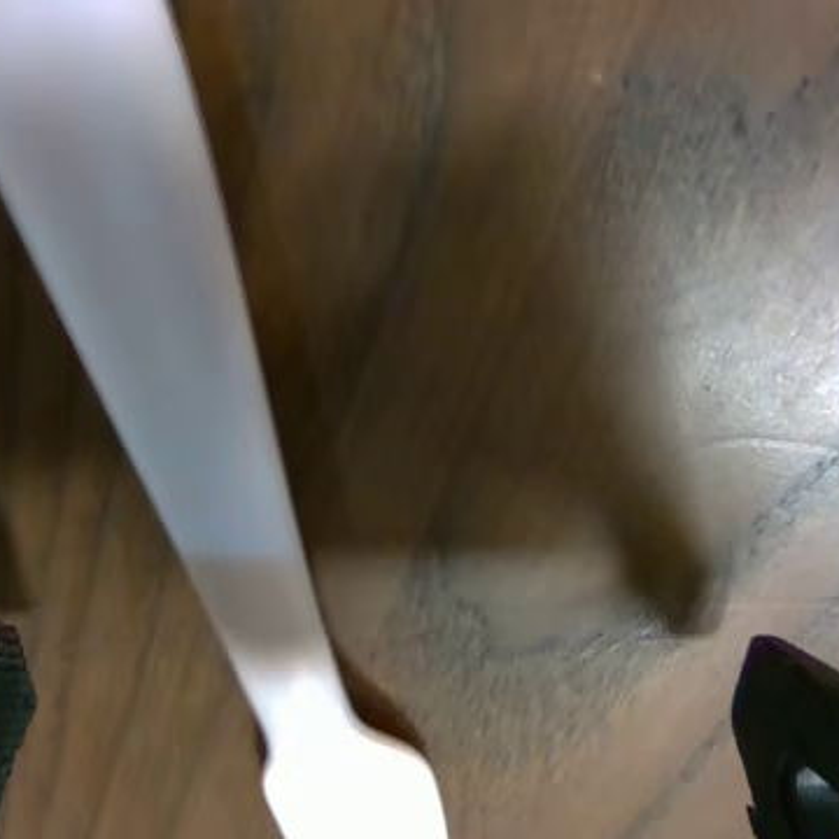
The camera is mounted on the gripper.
By how much should the gripper move forward to bring its tips level with the spoon at pixel (x=64, y=68)?
Answer: The spoon at pixel (x=64, y=68) is 0.008 m ahead.
Could you tell me the side and height adjustment to line the gripper up with the spoon at pixel (x=64, y=68)?
Answer: Translate 0.030 m to the left and 0.071 m up.
